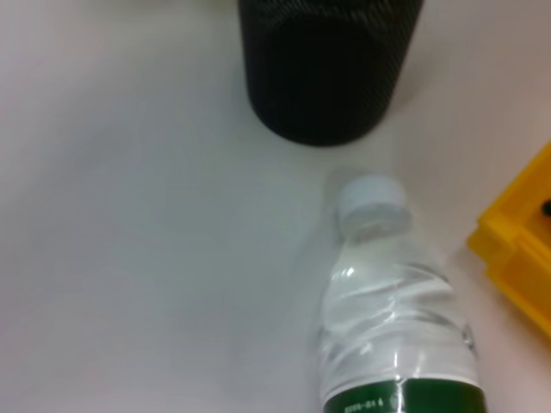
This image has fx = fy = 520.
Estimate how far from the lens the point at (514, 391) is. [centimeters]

22.9 cm

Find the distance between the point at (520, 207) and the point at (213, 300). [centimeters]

13.7 cm

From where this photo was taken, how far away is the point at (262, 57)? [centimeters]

23.0 cm

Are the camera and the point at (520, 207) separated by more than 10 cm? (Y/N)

Y

